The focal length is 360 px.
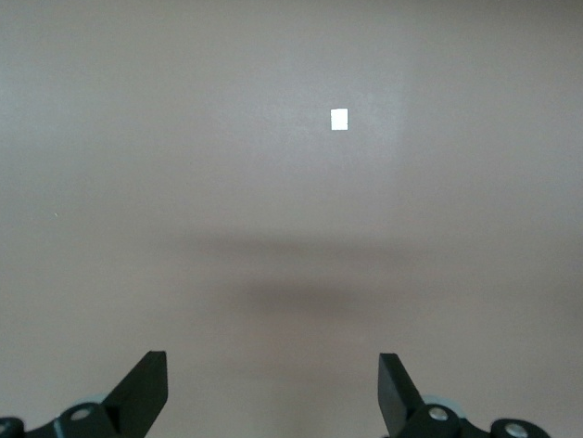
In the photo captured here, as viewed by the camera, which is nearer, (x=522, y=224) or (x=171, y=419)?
(x=522, y=224)

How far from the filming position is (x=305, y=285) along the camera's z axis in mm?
570

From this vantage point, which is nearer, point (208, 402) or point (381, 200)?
point (381, 200)

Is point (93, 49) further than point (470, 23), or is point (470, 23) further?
point (93, 49)

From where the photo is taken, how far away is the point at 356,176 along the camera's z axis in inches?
21.34

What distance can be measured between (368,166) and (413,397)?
17.80 inches

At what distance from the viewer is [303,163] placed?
1.786ft

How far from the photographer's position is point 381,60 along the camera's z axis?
0.52 m

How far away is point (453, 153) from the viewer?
52.7 cm

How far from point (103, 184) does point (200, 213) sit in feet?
0.53

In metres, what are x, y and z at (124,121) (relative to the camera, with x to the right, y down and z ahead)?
(-0.255, -0.150, 0.553)

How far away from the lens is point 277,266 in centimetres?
56.9

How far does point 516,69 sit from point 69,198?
704mm

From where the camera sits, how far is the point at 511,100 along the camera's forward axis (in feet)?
1.68

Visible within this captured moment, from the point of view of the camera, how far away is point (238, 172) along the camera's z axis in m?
0.55

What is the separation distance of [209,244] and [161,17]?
1.128ft

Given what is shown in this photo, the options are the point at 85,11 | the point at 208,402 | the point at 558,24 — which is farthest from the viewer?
the point at 208,402

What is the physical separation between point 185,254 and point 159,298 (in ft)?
0.29

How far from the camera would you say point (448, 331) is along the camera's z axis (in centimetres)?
56.4

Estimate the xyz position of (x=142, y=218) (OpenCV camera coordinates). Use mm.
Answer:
(-237, -1, 573)

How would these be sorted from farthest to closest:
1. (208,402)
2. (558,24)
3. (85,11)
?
(208,402)
(85,11)
(558,24)

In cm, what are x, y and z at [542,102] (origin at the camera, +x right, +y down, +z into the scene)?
(36.2, -16.8, 50.9)

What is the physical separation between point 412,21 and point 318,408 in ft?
2.03
